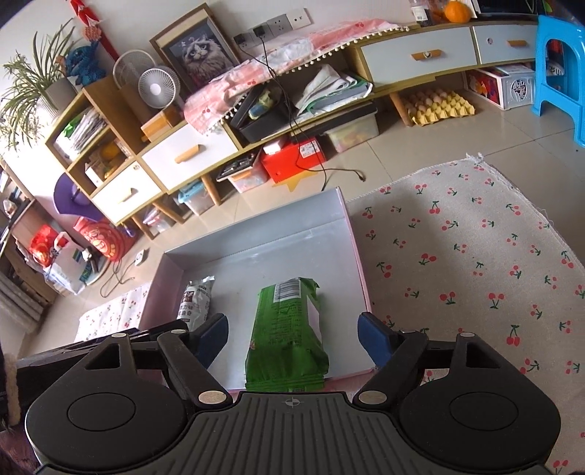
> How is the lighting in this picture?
The scene is brightly lit, with an especially bright, washed-out patch on the wall at the upper left.
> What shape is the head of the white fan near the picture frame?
Round
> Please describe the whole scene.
An open box holding a green bag and a smaller, mostly white packet sits on a pale cloth with a red floral pattern, with black gripper parts in the foreground. Behind it is a cluttered room with a tiled floor, a long low unit with white drawers, a fan, a framed picture and a potted plant. A blue stool and an egg tray are on the floor toward the right.
> depth of the green snack bag at (289,329)
(Unit: cm) Just the number.
17.7
